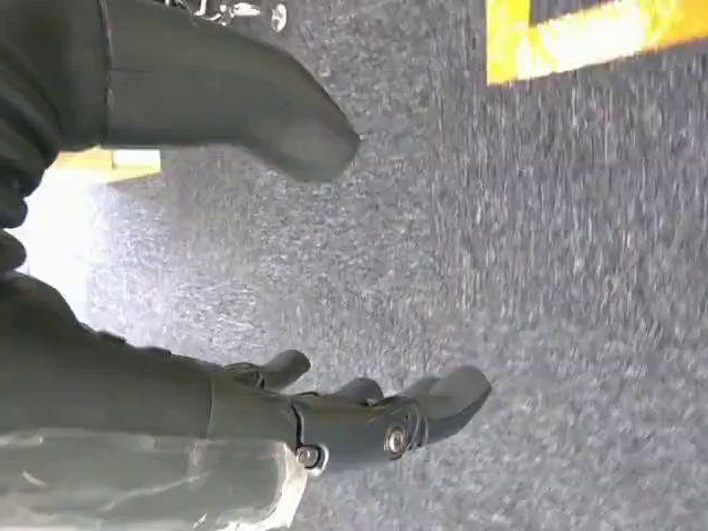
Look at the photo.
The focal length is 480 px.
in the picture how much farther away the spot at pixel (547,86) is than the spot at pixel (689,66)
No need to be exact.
Close to 4 inches.
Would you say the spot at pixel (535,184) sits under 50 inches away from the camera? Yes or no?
yes
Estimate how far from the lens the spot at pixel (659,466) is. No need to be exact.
21 inches or so.
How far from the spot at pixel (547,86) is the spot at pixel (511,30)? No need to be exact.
4 inches
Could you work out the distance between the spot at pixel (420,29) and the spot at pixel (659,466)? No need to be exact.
26 inches
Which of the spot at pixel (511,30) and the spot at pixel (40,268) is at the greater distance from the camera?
The spot at pixel (40,268) is more distant.
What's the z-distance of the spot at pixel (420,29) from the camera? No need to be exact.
That's 29 inches.
